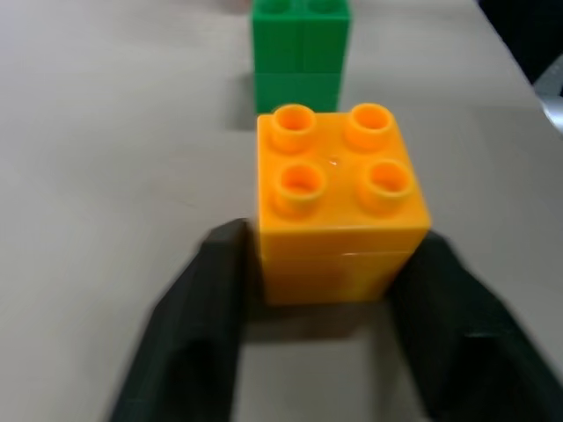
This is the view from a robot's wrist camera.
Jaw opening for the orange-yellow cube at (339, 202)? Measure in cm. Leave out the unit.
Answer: 3.3
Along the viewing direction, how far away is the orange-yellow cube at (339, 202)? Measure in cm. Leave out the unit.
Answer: 6.9
